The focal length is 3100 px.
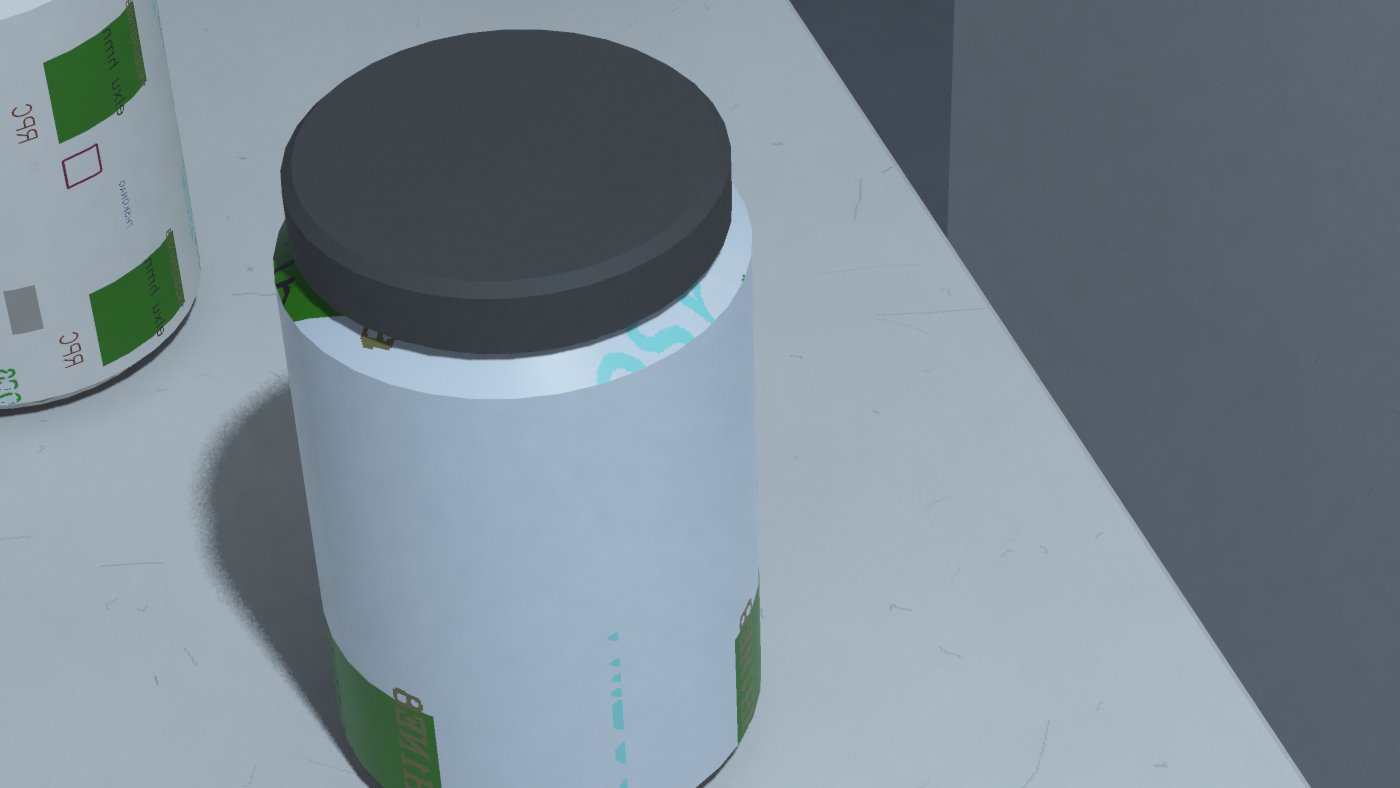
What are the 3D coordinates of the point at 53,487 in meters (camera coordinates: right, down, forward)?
(-0.136, 0.020, 0.653)

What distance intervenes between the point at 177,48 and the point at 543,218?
0.301m

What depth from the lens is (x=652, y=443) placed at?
515mm

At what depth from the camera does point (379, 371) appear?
50.4cm

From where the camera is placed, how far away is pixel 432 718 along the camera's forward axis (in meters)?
0.553

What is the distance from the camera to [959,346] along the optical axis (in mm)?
680

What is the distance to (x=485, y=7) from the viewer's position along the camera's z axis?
0.788 metres

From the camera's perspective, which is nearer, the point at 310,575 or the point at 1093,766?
the point at 1093,766

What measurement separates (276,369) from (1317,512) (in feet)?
1.671

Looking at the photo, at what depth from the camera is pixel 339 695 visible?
581 millimetres

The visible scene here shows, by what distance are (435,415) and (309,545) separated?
142 mm

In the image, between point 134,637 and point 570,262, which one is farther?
point 134,637

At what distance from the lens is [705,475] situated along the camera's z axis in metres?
0.531

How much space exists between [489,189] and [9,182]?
0.161 meters

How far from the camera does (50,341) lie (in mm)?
657

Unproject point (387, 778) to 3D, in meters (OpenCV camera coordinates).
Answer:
(-0.058, 0.071, 0.575)

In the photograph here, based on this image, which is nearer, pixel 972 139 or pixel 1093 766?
pixel 1093 766
